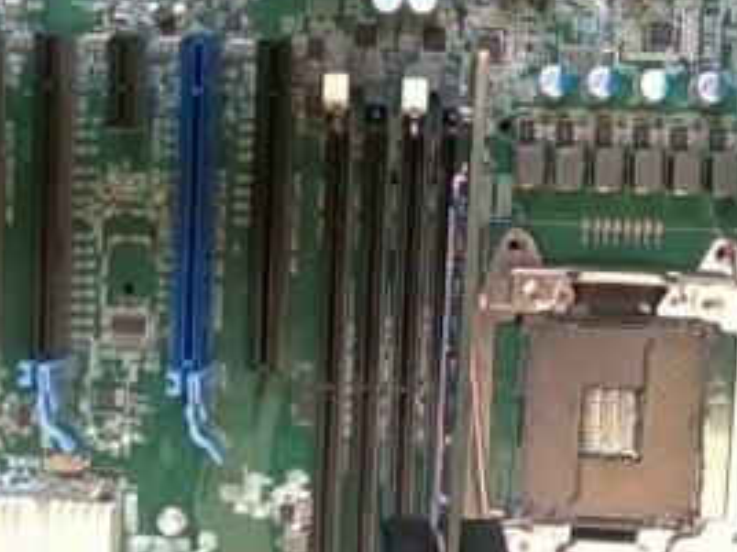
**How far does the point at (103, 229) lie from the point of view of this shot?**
Depth: 30.3 centimetres.

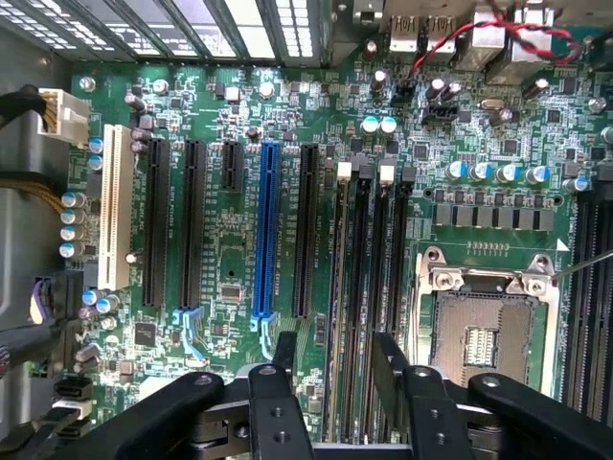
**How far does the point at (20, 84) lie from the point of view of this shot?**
Depth: 18.6 centimetres.

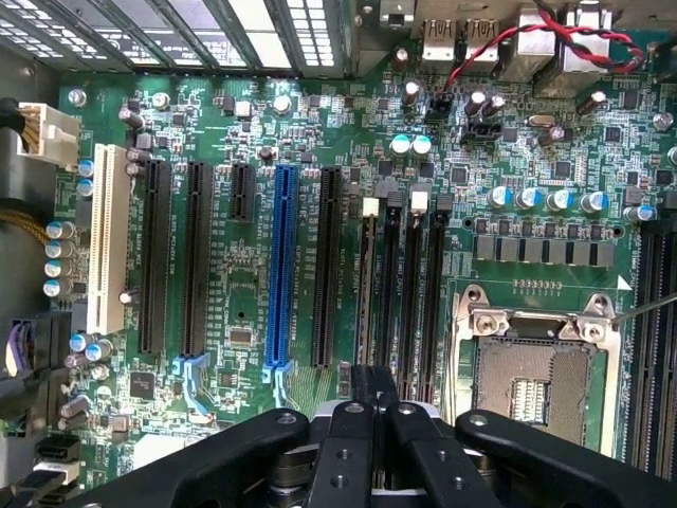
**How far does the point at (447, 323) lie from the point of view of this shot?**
Depth: 18.9 centimetres.

